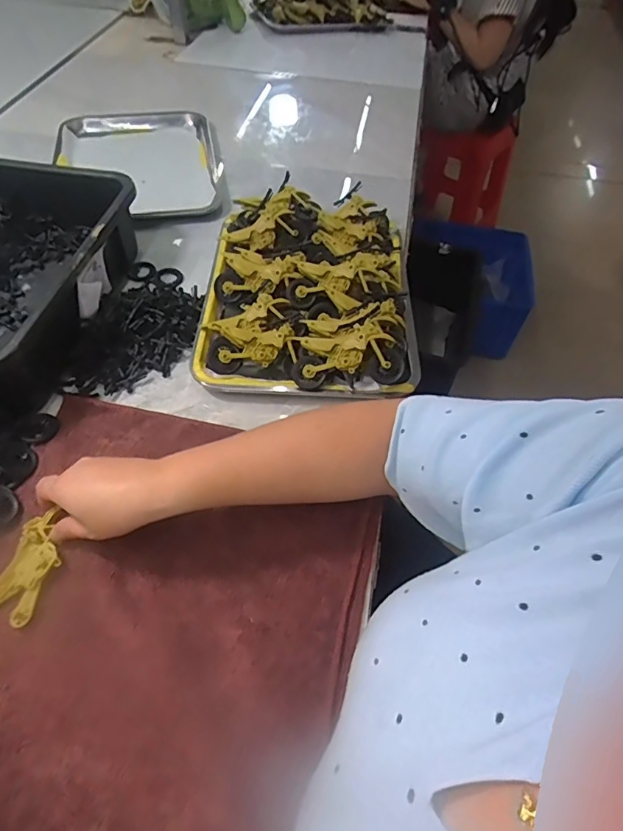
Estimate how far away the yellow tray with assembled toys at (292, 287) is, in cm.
62.3
